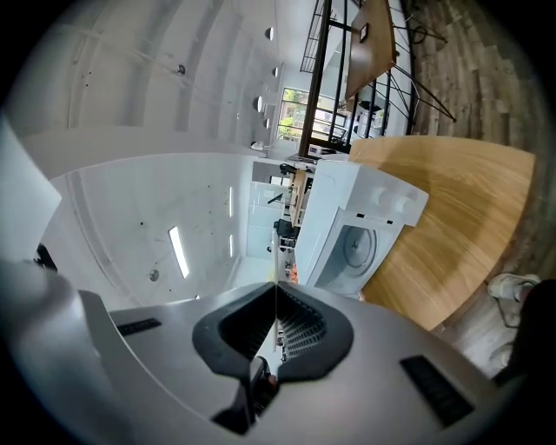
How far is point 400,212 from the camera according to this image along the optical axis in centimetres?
24.7

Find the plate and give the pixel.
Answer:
(276, 251)

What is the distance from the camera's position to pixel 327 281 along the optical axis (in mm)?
473

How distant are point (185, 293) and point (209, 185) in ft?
11.79

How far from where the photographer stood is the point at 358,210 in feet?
0.81

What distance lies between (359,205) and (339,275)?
0.39 metres

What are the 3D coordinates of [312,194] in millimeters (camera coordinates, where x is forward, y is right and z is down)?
(498, 132, -101)

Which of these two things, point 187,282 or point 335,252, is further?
point 187,282

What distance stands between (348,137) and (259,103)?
368.7 centimetres

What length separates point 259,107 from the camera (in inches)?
127.94

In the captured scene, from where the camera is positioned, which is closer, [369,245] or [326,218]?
[326,218]

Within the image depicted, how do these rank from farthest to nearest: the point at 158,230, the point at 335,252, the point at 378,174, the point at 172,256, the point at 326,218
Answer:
the point at 172,256 > the point at 158,230 > the point at 335,252 > the point at 326,218 > the point at 378,174

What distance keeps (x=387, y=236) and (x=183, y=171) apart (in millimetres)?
3812

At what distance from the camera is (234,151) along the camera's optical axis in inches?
98.90

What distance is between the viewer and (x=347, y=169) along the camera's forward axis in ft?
0.83

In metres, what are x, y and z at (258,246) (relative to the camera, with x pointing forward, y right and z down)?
(6.244, -0.981, 1.288)

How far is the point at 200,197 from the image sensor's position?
363.6 centimetres

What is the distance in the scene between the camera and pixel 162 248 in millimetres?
2394
